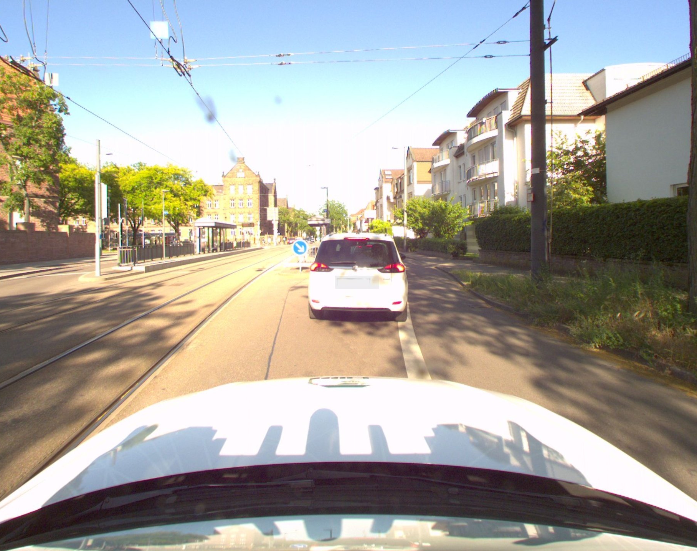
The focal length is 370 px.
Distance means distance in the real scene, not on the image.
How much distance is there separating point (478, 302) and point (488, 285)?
5.02 ft

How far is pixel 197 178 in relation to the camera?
55478 mm

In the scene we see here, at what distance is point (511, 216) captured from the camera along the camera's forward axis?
16.0 meters

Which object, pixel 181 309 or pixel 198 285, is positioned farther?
pixel 198 285

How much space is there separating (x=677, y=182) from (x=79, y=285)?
21.8m

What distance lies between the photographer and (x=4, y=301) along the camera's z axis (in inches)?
378

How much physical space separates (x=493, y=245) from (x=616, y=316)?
1257 cm

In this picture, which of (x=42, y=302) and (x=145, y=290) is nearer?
(x=42, y=302)

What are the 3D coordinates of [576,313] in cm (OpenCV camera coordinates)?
(326, 52, 557)

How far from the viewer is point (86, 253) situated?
31.9 m

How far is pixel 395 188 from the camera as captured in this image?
2478 inches

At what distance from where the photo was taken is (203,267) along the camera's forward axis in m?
20.6

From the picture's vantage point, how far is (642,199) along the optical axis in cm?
988

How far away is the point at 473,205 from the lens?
91.8 feet

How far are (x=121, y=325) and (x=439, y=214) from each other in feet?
81.9

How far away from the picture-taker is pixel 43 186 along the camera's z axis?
35537 millimetres

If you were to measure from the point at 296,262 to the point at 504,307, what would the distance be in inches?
456

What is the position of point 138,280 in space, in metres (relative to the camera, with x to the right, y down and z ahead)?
(-8.21, 0.17, 14.32)

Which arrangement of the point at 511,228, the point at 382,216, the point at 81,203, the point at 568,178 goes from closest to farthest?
the point at 511,228 < the point at 568,178 < the point at 81,203 < the point at 382,216

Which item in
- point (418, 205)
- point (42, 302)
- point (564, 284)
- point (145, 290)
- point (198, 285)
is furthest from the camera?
point (418, 205)

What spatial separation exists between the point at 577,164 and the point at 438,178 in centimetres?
2024

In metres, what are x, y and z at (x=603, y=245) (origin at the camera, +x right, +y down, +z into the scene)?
(7.32, -0.90, 11.00)

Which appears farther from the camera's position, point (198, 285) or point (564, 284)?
point (198, 285)
